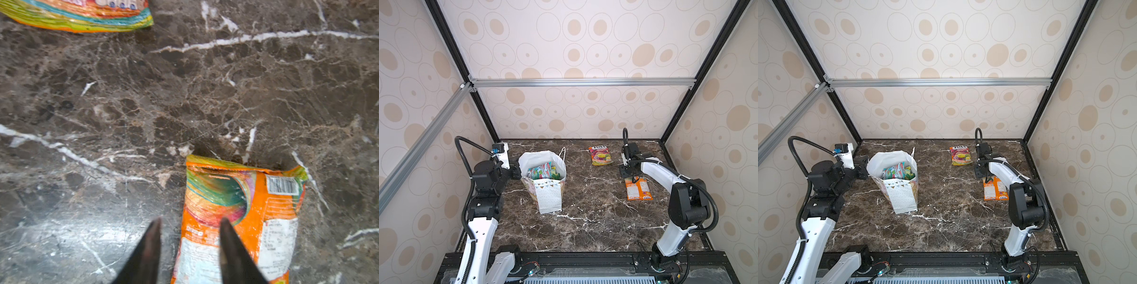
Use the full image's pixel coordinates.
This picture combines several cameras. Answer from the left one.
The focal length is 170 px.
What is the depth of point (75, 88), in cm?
15.9
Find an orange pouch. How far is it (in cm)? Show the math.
Position in the image: (243, 212)
Opposite edges: (182, 218), (296, 232)
Size in pixels = sqrt((296 - 182)^2 + (232 - 218)^2) = 115 px
Actual size ≈ 10.9 cm
Distance = focal length * actual size / size in pixels = 170 * 10.9 / 115 = 16.1 cm
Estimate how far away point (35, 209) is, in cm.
16.0
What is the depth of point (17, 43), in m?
0.15
